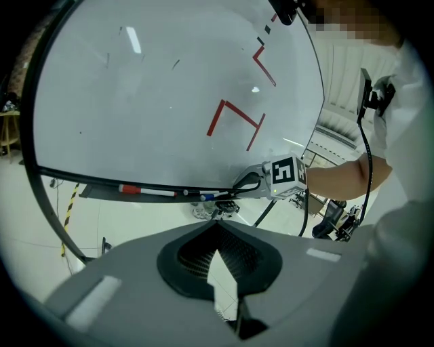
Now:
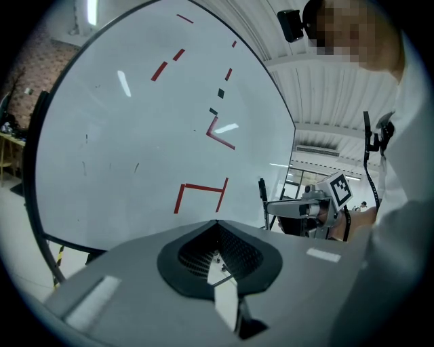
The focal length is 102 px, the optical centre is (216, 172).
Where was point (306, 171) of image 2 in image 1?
[318, 155]
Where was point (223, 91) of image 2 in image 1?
[269, 28]
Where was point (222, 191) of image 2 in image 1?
[257, 127]
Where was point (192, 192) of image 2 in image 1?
[230, 114]
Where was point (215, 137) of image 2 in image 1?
[260, 64]
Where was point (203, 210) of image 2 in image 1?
[236, 143]
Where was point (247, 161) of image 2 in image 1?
[283, 106]
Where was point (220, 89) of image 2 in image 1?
[266, 26]
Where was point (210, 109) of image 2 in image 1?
[258, 37]
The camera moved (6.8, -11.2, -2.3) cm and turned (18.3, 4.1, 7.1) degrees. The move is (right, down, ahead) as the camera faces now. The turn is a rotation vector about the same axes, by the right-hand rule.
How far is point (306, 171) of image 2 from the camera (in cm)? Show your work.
Same point in image 1: (318, 155)
Lens distortion: too large to triangulate
Estimated depth ≈ 454.0 cm
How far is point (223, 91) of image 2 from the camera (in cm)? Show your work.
Same point in image 1: (269, 28)
Lens distortion: too large to triangulate
Estimated depth ≈ 26.5 cm
